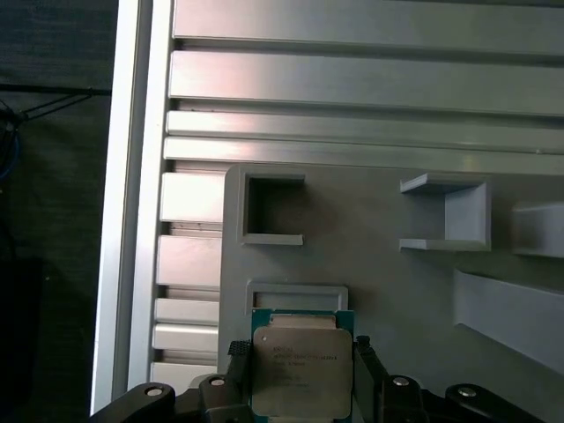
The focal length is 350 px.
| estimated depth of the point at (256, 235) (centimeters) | 17 |
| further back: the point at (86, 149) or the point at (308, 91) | point at (86, 149) |
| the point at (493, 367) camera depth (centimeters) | 21 |
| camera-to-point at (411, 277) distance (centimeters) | 21 |
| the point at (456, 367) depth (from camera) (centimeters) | 21 |
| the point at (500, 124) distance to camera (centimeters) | 22 |
